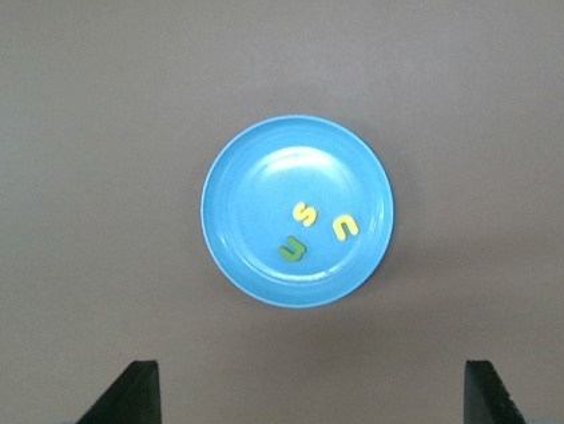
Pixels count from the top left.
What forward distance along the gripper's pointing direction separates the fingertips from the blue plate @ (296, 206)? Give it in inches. about 15.2 inches
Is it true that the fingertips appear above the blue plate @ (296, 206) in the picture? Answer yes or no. no
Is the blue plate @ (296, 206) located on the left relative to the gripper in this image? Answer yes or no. yes
